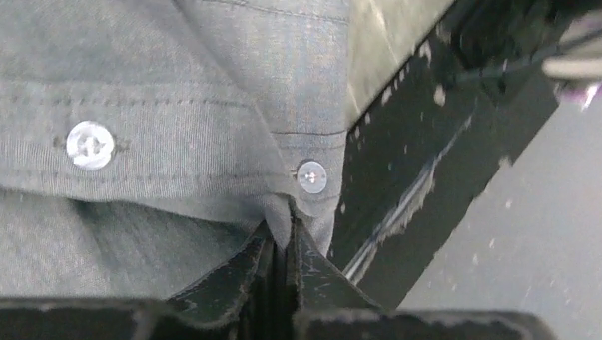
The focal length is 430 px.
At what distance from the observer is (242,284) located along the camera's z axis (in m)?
0.086

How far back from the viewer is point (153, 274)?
15.8 cm

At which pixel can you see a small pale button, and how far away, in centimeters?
(310, 174), 17.0 centimeters

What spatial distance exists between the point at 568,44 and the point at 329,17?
235mm

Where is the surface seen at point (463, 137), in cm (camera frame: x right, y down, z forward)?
(11.5, -2.3, 30.4)

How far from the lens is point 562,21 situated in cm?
30.4

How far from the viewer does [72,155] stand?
119 millimetres

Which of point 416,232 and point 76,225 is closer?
point 76,225

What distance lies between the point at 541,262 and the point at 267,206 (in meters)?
0.327

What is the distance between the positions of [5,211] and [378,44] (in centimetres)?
21.3

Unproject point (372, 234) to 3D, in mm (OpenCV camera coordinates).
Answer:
(48, 43, 288)

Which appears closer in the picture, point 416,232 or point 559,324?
point 416,232

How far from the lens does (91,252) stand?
15.3 centimetres

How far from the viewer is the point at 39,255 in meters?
0.148

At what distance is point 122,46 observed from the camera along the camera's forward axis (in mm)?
127

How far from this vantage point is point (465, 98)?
299 millimetres

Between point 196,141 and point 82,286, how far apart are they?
2.94 inches
